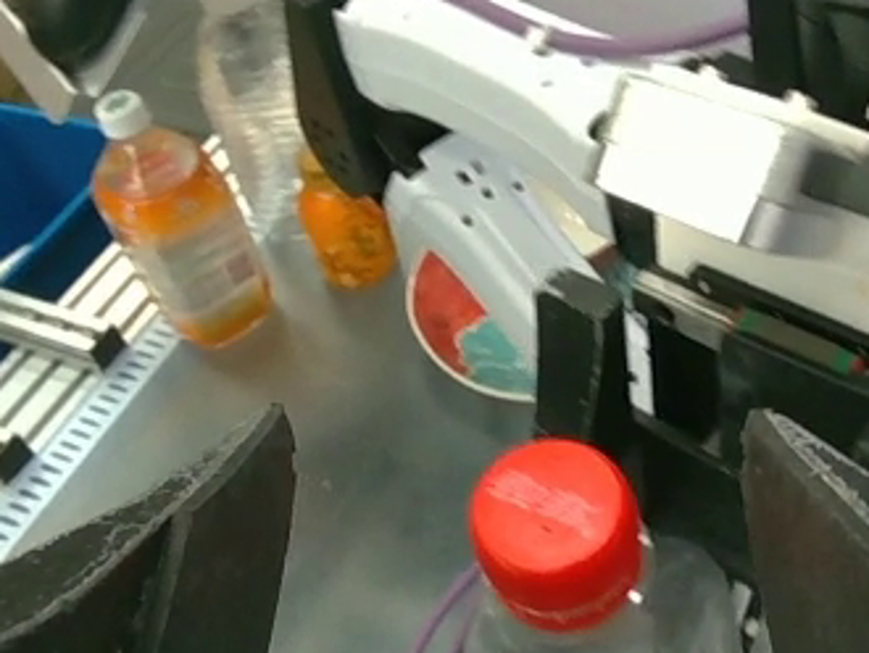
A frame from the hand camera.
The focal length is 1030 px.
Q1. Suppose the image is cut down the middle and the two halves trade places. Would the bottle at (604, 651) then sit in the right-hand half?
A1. No.

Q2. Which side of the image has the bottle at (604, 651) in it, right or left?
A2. Right.

